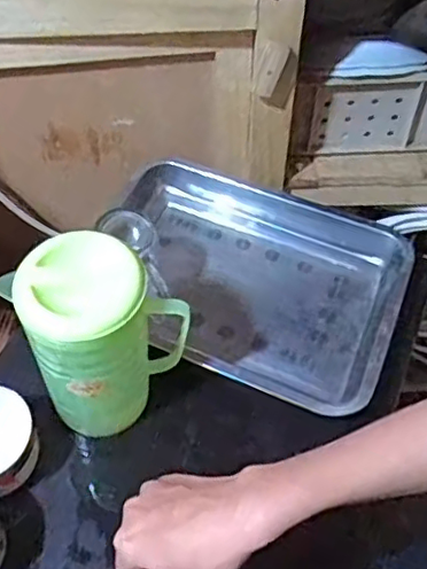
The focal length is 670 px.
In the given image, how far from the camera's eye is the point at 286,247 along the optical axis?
838 mm

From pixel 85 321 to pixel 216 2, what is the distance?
1.321 feet

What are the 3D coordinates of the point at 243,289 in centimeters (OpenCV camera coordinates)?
(3.5, 0.4, 80.2)

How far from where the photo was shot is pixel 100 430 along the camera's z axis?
0.69 metres

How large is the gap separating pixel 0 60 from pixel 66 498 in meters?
0.50

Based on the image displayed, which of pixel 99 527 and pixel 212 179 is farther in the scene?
pixel 212 179

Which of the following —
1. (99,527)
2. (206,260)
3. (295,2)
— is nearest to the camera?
(99,527)

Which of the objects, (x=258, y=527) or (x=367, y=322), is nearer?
(x=258, y=527)

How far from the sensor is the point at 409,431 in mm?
450

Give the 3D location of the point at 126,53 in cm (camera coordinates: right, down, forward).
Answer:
(-10.5, -28.1, 78.0)

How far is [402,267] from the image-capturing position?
0.79 m

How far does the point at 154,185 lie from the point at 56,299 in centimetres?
35.5

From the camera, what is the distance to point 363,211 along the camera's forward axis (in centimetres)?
102.6

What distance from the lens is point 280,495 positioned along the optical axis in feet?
1.42

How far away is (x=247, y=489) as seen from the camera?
0.44 meters

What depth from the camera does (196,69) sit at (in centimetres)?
82.4

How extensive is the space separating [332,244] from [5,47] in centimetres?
46.7

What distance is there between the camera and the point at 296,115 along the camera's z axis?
926 millimetres

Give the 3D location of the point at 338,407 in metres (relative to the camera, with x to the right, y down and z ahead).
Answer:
(0.118, 0.116, 0.683)

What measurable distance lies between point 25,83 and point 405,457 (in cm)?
62.1

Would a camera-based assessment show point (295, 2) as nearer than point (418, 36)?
Yes

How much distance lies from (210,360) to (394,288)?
233 millimetres

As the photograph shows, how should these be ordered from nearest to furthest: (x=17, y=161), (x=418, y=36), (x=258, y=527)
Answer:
1. (x=258, y=527)
2. (x=17, y=161)
3. (x=418, y=36)
